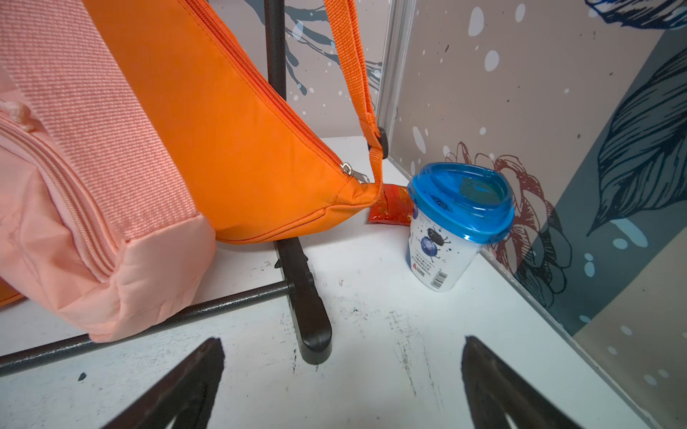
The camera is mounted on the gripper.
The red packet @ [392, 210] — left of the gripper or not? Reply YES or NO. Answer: NO
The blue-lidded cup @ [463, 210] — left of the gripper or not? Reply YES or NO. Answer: NO
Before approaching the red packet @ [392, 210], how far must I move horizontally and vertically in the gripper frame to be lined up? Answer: Go 7.0cm to the right and 6.4cm down.
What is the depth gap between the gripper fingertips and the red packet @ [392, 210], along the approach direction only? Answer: I'd say 24.7cm.
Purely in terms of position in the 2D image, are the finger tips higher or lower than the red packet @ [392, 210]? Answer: The finger tips are lower in the 2D image.
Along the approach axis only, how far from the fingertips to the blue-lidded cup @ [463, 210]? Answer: 12.5cm.
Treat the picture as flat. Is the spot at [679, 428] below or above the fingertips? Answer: In the picture, the spot at [679, 428] is below the fingertips.
